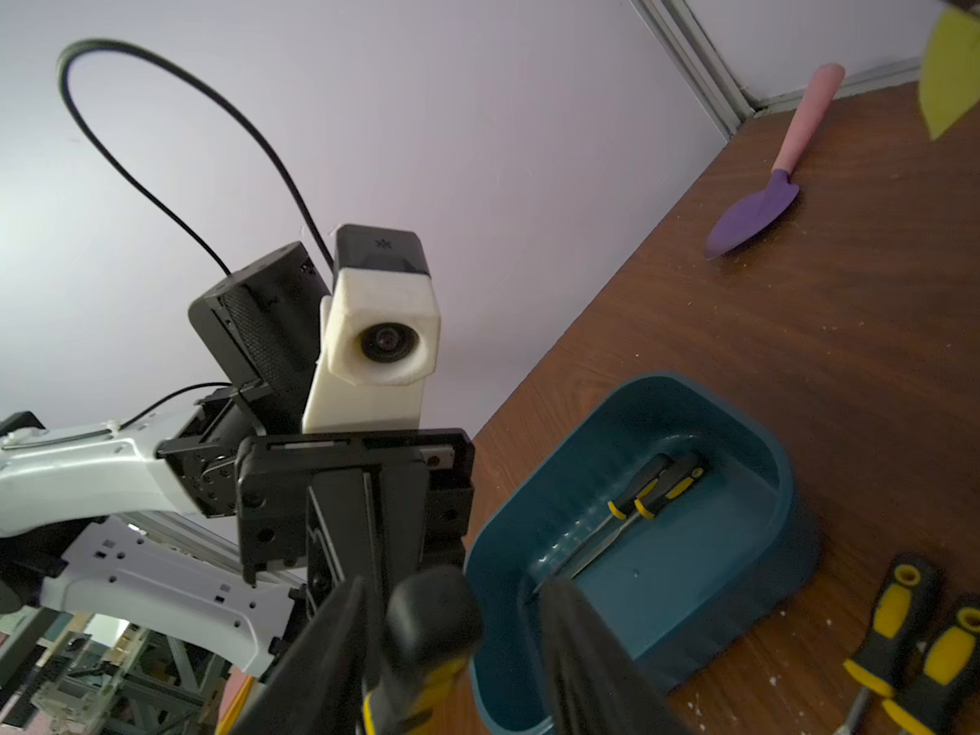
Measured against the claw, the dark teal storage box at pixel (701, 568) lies right.
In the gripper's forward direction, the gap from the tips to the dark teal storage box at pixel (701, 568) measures 13.4 cm.
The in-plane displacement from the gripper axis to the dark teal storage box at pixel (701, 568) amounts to 17.7 cm right and 14.9 cm down.
